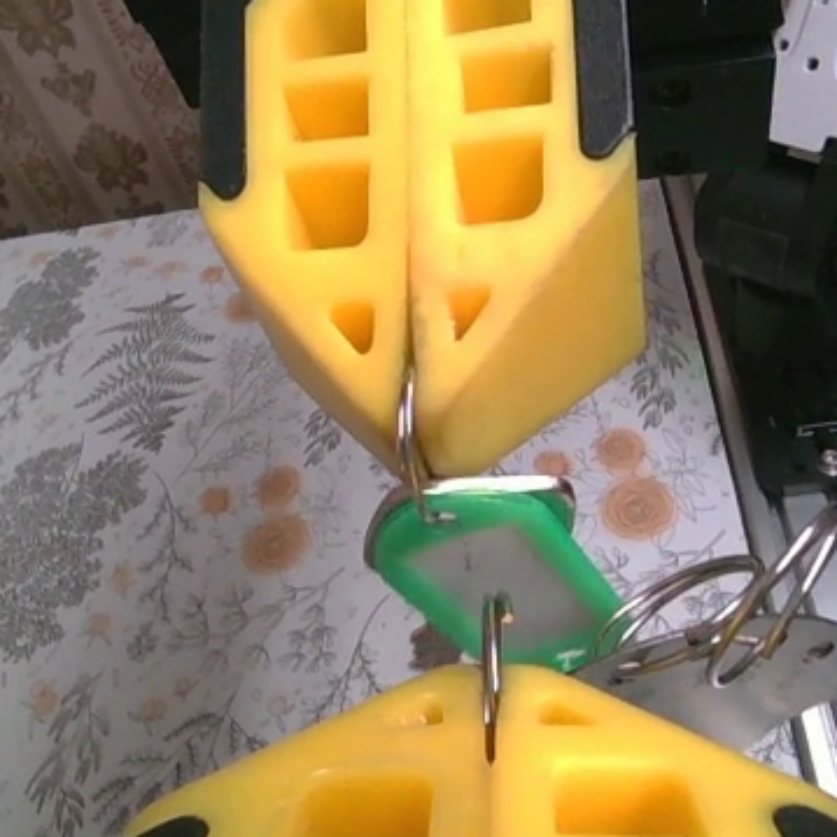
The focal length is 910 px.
**For the fingers to point straight at the green tag @ <493, 535>, how much horizontal and vertical travel is needed? Report lengths in centimetres. A rough figure will do. Reply in plain English.**
In the wrist camera view, aligning the jaws with the green tag @ <493, 535> takes a move of 0 cm right and 1 cm up.

